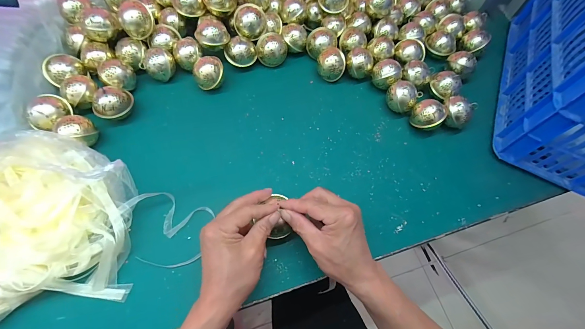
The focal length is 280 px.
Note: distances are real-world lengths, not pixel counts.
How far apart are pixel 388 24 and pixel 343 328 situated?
2.127 feet

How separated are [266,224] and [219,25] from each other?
0.405 metres

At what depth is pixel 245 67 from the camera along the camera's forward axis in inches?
23.22

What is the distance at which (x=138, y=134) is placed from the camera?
1.616 feet

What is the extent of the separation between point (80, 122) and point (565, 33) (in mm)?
873

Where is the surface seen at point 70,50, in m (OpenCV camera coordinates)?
(-0.438, -0.224, 0.557)

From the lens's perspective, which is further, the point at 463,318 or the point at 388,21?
the point at 463,318

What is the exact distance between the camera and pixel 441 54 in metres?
0.661

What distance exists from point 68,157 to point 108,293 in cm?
19.5

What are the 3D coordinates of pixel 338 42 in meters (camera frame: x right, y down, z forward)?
(0.102, -0.268, 0.621)

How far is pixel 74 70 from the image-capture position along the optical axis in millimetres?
516

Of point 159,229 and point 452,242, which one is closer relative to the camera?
point 159,229

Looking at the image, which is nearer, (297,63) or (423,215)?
(423,215)

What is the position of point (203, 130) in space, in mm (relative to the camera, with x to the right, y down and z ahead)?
(-161, -62, 511)

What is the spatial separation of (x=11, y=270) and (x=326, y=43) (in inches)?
24.04

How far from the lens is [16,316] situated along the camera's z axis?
1.124 ft

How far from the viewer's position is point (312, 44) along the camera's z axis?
603 mm

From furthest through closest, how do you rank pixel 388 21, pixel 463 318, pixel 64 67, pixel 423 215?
pixel 463 318, pixel 388 21, pixel 64 67, pixel 423 215

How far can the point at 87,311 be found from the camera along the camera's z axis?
0.362m

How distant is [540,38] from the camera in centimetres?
61.5

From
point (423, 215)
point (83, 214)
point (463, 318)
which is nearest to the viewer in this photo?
point (83, 214)

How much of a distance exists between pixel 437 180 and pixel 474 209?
0.073m

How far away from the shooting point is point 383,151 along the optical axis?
50.9 cm
